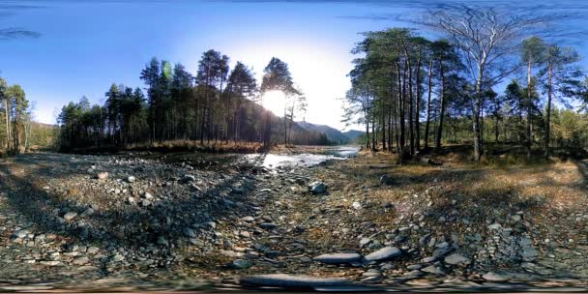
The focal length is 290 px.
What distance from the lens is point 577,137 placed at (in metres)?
27.9

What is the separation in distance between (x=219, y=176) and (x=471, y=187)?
16.1ft

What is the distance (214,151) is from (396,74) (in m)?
3.41

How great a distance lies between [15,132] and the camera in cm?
567

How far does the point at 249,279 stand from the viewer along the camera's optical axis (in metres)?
1.37

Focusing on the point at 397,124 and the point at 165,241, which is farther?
the point at 397,124

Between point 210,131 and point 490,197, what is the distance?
4.27m

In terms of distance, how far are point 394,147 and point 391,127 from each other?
51 centimetres

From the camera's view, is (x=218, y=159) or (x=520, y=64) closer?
(x=520, y=64)

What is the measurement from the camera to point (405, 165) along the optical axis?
544cm

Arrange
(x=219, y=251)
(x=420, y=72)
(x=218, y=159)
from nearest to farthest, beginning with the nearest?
1. (x=219, y=251)
2. (x=420, y=72)
3. (x=218, y=159)

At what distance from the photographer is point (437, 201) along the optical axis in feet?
13.0

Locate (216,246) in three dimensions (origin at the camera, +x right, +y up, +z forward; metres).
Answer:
(-0.64, -0.82, 2.41)

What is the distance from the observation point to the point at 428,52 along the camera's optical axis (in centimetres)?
341

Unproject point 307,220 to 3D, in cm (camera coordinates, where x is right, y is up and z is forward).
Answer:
(15, -85, 337)

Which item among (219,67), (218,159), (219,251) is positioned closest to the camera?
(219,251)

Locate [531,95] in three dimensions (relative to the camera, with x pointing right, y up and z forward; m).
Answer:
(3.28, 0.71, 4.02)

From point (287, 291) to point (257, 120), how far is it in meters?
3.14

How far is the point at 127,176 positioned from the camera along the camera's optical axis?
4.98 metres

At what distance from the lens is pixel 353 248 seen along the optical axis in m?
2.37

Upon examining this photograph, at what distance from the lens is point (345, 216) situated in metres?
3.64

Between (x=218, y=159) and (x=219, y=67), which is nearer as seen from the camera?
(x=219, y=67)

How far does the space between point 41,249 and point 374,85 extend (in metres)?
4.08
